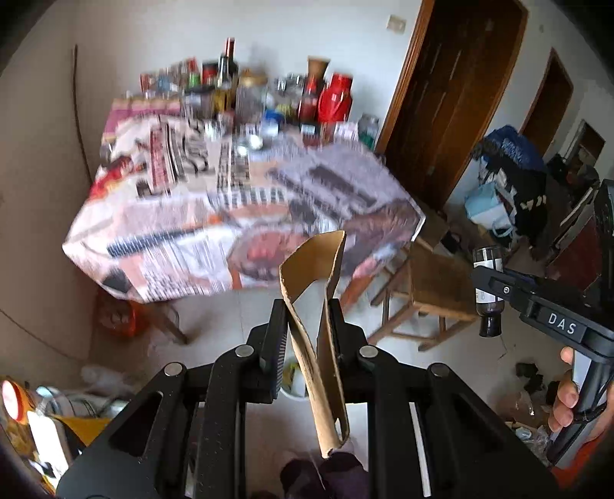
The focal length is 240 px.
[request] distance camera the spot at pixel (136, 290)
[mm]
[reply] The spot at pixel (136, 290) sits about 424 millimeters away.
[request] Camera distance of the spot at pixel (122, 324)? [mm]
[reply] It's roughly 680 millimeters from the lens.
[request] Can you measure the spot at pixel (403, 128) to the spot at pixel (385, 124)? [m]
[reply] approx 0.962 meters
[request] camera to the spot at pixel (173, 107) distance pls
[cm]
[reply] Close to 55.3 centimeters.
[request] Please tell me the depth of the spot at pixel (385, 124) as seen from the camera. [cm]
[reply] 106.8 centimeters or so.
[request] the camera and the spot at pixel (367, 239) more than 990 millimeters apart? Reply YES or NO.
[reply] NO.
